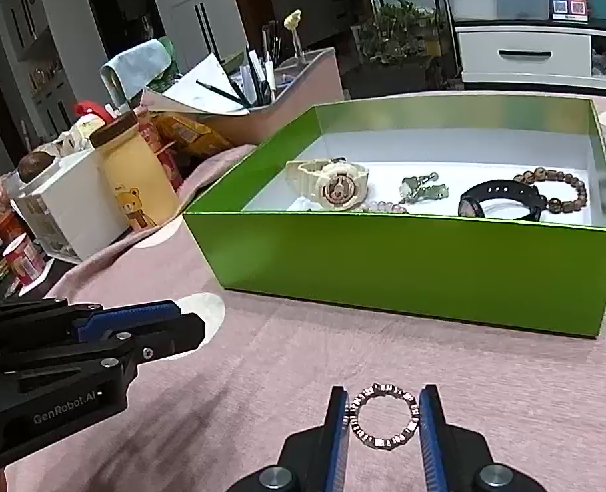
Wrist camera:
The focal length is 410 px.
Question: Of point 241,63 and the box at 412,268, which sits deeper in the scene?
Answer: Point 241,63.

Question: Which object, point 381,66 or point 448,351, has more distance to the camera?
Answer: Point 381,66.

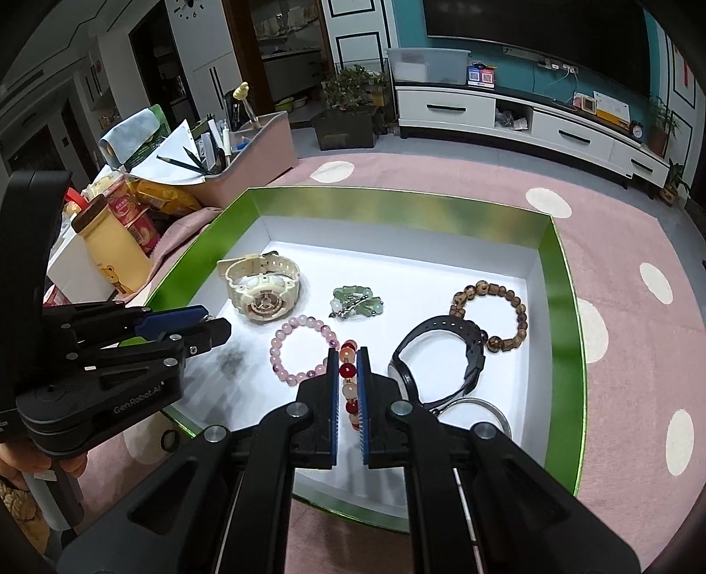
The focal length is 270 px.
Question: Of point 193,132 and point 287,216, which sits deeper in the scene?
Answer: Point 193,132.

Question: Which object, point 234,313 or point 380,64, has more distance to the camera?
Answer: Point 380,64.

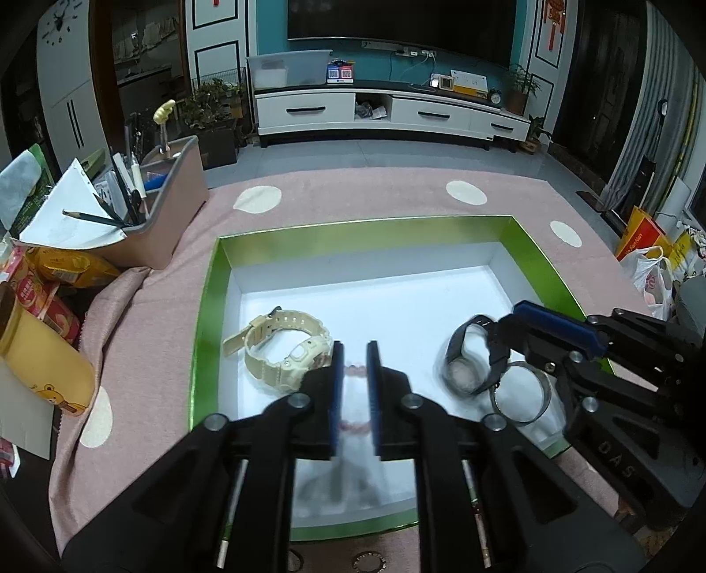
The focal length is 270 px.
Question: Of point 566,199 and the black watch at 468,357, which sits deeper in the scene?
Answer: Point 566,199.

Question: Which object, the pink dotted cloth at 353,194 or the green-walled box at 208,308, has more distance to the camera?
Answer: The pink dotted cloth.

